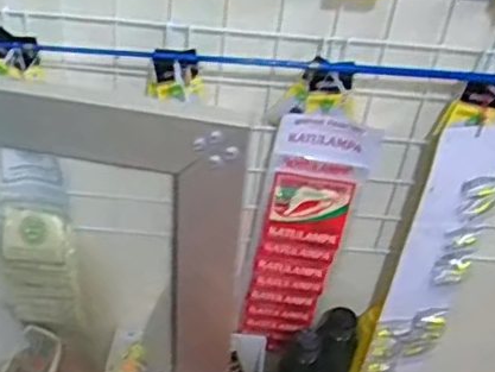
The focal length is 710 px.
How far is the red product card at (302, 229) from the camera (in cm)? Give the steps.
Edges: (336, 115), (253, 335)
Actual span ≈ 30.6 cm
Apparent span = sqrt((336 - 253)^2 + (335 - 115)^2) = 235 px
Depth = focal length * actual span / apparent span = 710 * 30.6 / 235 = 92.5 cm
